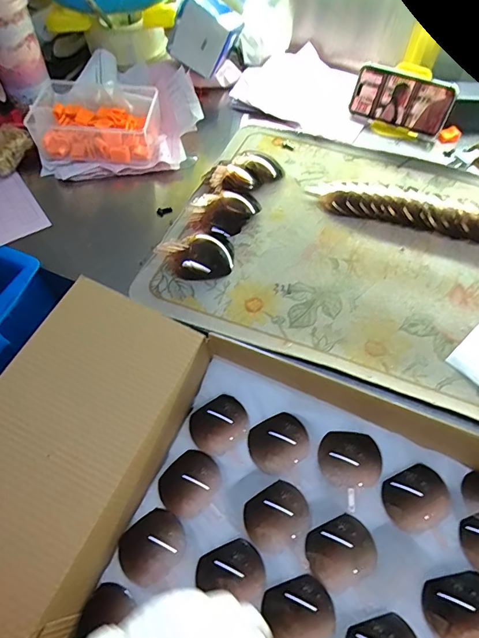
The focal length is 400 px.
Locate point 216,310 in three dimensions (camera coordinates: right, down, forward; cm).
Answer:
(-2.7, -1.1, 46.8)

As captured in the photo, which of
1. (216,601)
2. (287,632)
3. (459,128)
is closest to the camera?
(216,601)

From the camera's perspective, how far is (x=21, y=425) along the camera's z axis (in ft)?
1.209

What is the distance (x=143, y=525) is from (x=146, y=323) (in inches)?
8.30

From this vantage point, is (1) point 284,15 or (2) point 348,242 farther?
(1) point 284,15

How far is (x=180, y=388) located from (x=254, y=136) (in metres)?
0.450

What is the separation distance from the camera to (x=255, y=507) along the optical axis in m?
0.435

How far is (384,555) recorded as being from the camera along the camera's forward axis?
15.46 inches

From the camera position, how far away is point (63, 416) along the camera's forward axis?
37.8 cm

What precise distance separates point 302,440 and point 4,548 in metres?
0.308

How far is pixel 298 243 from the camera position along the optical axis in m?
0.524

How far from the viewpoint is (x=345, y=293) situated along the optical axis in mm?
479

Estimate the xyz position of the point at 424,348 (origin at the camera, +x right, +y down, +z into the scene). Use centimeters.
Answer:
(20.5, 3.2, 43.9)

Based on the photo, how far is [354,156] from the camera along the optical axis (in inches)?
24.70

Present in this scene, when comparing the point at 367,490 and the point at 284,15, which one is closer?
the point at 367,490

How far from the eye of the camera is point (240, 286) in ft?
1.593

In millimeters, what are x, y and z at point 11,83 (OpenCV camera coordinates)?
(-376, -388, 655)

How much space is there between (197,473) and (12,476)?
0.187m

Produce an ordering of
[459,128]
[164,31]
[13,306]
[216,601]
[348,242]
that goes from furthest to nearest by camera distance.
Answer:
[164,31]
[459,128]
[348,242]
[13,306]
[216,601]

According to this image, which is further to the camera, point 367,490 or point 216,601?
point 367,490

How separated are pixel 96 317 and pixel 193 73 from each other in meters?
0.526

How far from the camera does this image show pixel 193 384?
456mm

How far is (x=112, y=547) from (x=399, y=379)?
34.0cm
